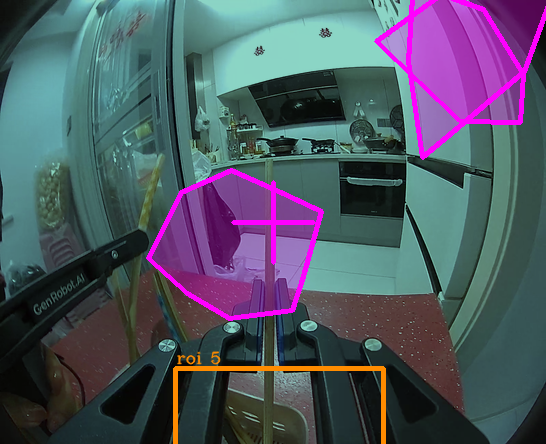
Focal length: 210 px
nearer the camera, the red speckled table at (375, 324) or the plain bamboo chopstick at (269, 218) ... The plain bamboo chopstick
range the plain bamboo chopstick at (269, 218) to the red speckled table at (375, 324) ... 11.6 inches
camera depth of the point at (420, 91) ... 16.9 inches
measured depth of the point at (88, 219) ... 31.0 inches
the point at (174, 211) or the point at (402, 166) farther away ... The point at (402, 166)
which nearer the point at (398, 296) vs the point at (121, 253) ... The point at (121, 253)
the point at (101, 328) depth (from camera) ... 12.7 inches
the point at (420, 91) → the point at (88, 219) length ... 60.2 inches
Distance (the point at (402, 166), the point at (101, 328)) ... 74.7 inches
